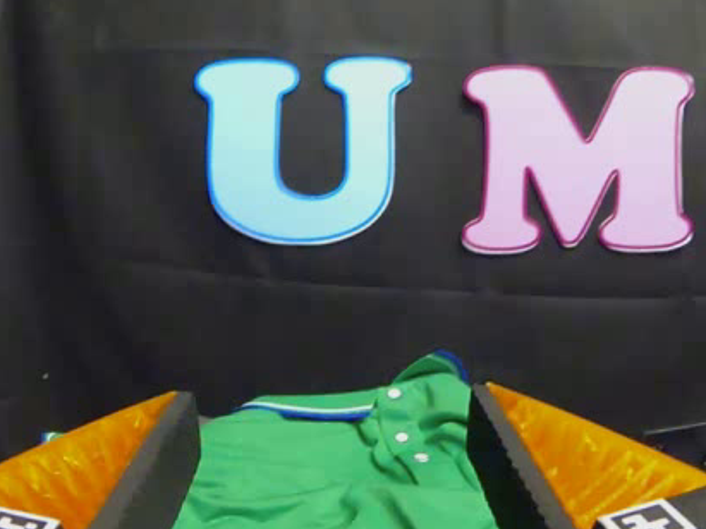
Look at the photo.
<question>So how far away from us is point 699,376 in this picture?
(A) 82.8 centimeters
(B) 120.5 centimeters</question>
<answer>A</answer>
<question>the depth at point 354,332?
(A) 155.5 centimeters
(B) 88.8 centimeters</question>
<answer>B</answer>
<question>More than 110 centimeters between the camera and point 121,255?
(A) No
(B) Yes</question>
<answer>A</answer>
<question>how far away is point 354,332 from point 292,251
(A) 17.8 centimeters
(B) 36.1 centimeters</question>
<answer>A</answer>
<question>What distance is point 566,50 from the camera at?
(A) 37.0 centimeters
(B) 18.2 centimeters
(C) 75.2 centimeters
(D) 153.1 centimeters</question>
<answer>C</answer>
<question>Tell me the distance from the camera to point 500,366.
(A) 122.6 centimeters
(B) 172.2 centimeters
(C) 87.3 centimeters
(D) 62.1 centimeters</question>
<answer>C</answer>
<question>200 centimeters: is point 220,160 farther than that from the camera?
(A) Yes
(B) No</question>
<answer>B</answer>
<question>I'd like the distance from the camera to point 292,251.
(A) 42.3 centimeters
(B) 10.0 centimeters
(C) 20.6 centimeters
(D) 86.9 centimeters</question>
<answer>D</answer>
